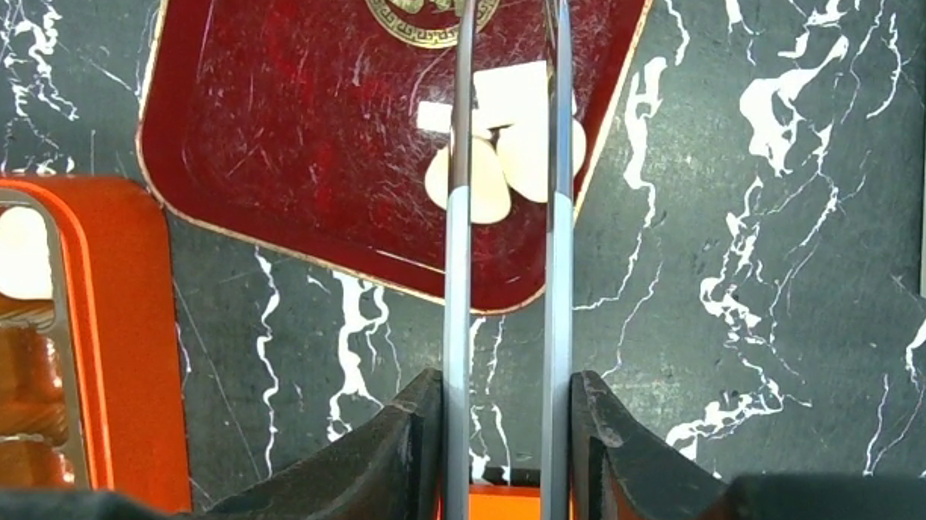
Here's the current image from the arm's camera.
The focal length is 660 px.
<question>Determine whether the orange compartmented box at (x=52, y=247) lies to the right or left of the gripper in image coordinates.</question>
<answer>left</answer>
<question>The orange compartmented box at (x=52, y=247) is where the dark red tray at (x=283, y=145) has to end up. Which way does it move, left or right?</question>
<answer>left</answer>
<question>The dark red tray at (x=283, y=145) stays where it is. Does the orange compartmented box at (x=52, y=247) need to move up or down in the image to get there?</question>
<answer>up</answer>
